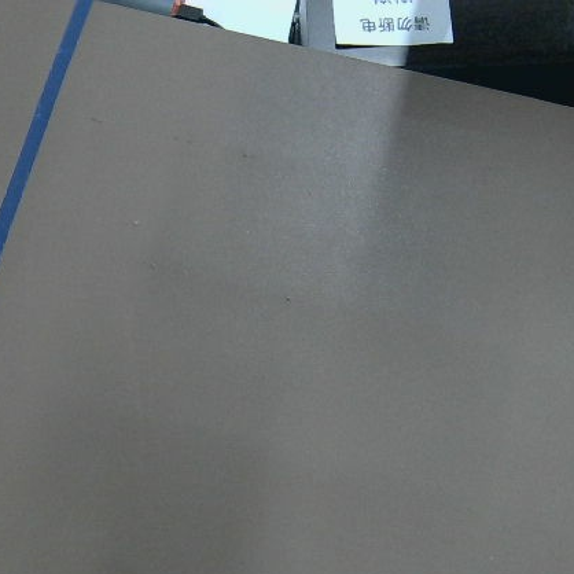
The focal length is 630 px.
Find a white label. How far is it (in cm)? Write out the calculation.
Pixel: (364, 21)
Endpoints: (335, 22), (451, 22)
Apparent span = 451 - 335 = 116 px
Real span ~ 7.8 cm
Distance from the camera = focal length * real span / apparent span = 630 * 7.8 / 116 = 42.4 cm
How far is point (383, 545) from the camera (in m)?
0.34
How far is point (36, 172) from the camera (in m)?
0.38
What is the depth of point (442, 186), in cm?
38.1
